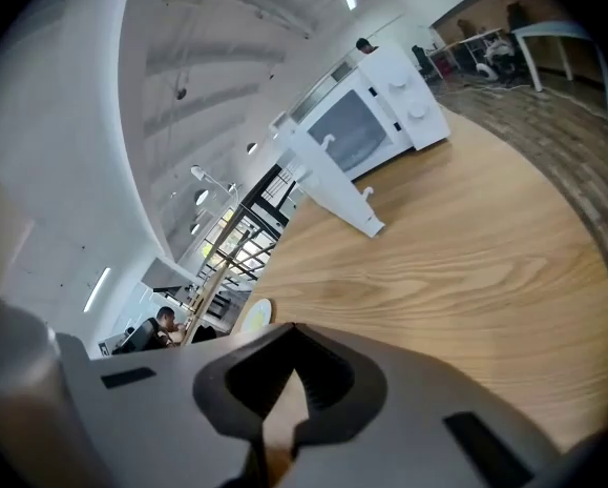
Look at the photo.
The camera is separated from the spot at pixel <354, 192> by 9.7 in.
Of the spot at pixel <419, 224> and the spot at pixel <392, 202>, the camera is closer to the spot at pixel <419, 224>.
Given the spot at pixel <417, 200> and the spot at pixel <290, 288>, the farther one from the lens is the spot at pixel <290, 288>.
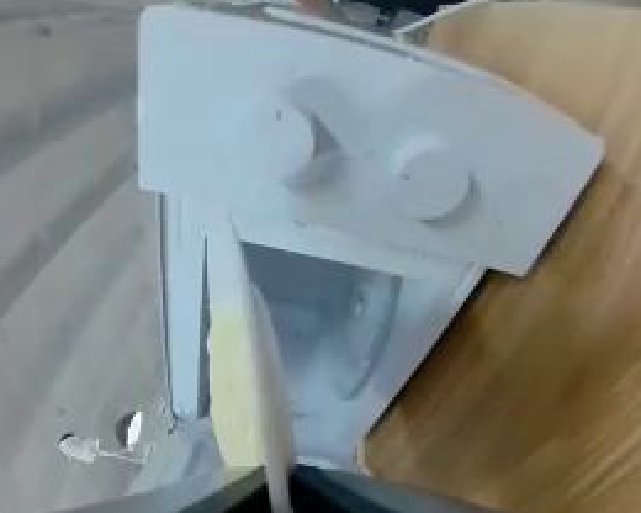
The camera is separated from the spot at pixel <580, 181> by 7.2 in.
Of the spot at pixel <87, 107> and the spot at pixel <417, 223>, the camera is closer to the spot at pixel <417, 223>.
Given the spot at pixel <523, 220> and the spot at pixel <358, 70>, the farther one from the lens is the spot at pixel <523, 220>.
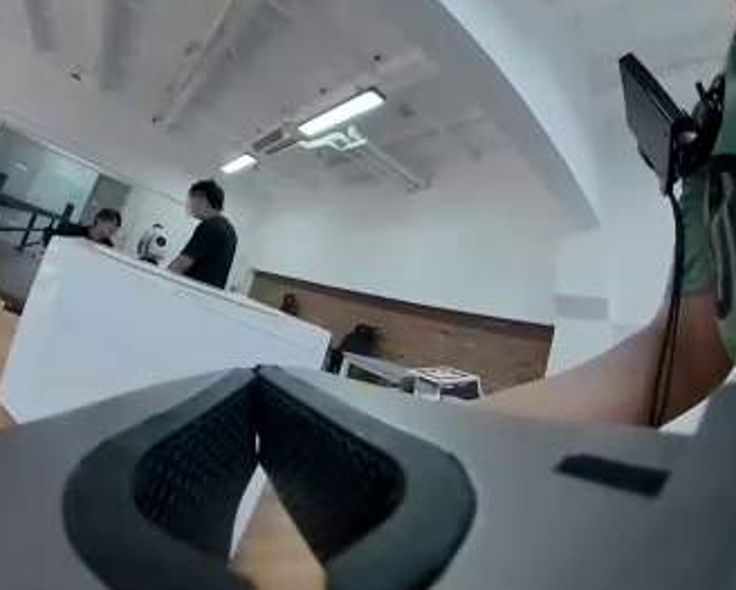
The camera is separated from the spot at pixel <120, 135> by 169.5 in.
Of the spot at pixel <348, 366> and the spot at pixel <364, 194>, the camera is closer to the spot at pixel <348, 366>.
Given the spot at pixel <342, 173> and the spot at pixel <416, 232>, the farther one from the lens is the spot at pixel <342, 173>.
